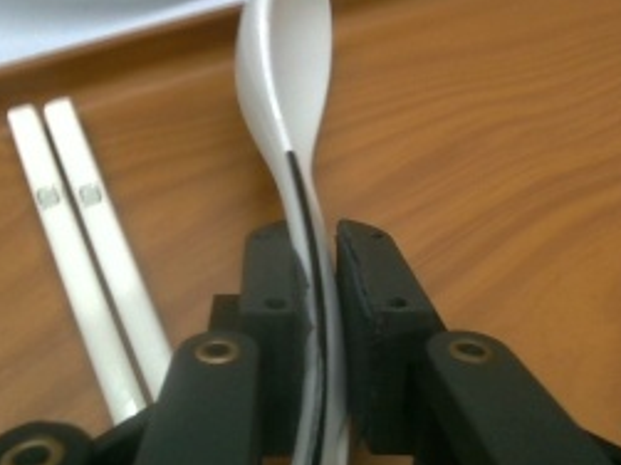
Which one is deeper in the image, the tray at (540, 122) or the spoon at (290, 58)? the tray
What's the distance to the spot at pixel (478, 461) from the camera position in centimetres? Say it as you would aloud. five centimetres
Please tell me the depth of the spot at pixel (424, 387) as seen from the camera. [centimetres] Say it as you would aloud. seven centimetres
Can you measure the tray at (540, 122) to the spot at pixel (619, 300) in centimetres? Say it as you would aloud. five centimetres
How far off is the spot at pixel (619, 300) from whoever took this picture in centimetres? Say it as you would aloud. thirteen centimetres
dist the spot at pixel (253, 80) to the spot at pixel (157, 330) in centimetres? Say it as you would aloud. five centimetres
From the spot at pixel (399, 416), how far is the spoon at (290, 58) in centimetres? Say it as you would aloud. seven centimetres
